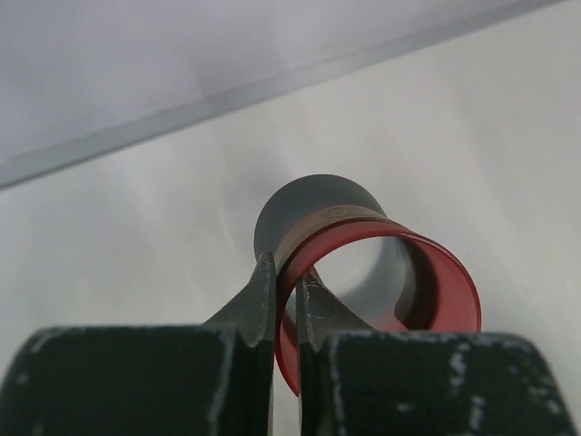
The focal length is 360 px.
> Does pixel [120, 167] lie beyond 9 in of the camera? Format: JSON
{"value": true}
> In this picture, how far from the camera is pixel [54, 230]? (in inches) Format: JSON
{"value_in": 12.2}
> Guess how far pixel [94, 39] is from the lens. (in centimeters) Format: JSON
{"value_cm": 25.3}
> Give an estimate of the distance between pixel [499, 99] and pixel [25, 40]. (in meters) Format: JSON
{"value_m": 0.406}
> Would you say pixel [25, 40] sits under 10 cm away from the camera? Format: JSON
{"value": false}
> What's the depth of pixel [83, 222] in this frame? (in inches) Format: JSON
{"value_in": 12.3}
